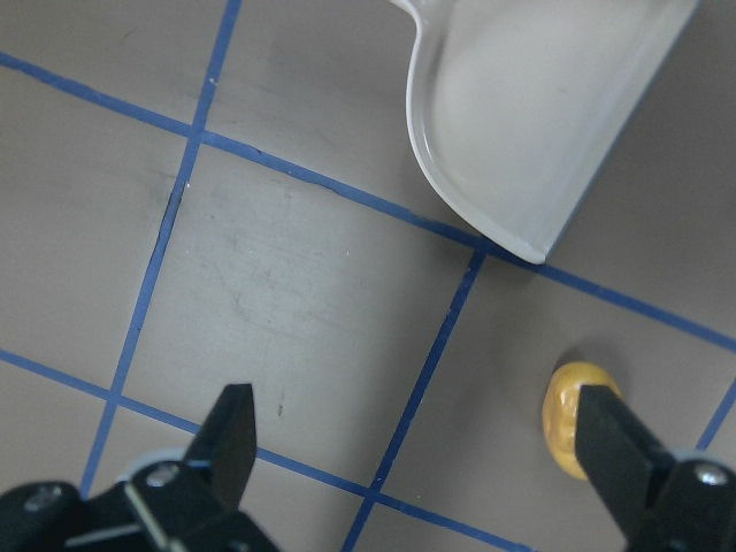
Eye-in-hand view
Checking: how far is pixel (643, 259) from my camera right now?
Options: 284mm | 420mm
420mm
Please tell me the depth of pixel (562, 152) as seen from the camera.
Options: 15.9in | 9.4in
15.9in
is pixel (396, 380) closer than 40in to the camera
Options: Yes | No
Yes
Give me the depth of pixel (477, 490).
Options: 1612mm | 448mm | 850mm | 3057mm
448mm
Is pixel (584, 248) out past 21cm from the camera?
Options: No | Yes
Yes
